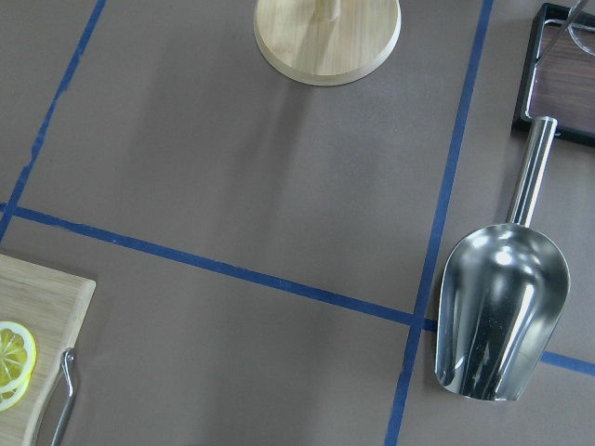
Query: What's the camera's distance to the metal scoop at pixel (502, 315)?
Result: Its depth is about 35.0 cm.
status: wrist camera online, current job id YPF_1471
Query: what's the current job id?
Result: the current job id is YPF_1471.
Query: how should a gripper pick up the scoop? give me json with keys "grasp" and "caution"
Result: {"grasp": "close the jaws across the narrow handle", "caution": "the surface is smooth and shiny, so grip firmly and keep the bowl from tipping"}
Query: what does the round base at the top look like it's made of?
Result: light-coloured wood
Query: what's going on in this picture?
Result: a grey surface marked with blue lines holds a few kitchen-type items, seen from above, with a board and lemon slices at the left, a round wooden base at the top and a scoop on the right.
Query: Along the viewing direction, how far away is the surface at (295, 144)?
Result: 41.9 cm, roughly.
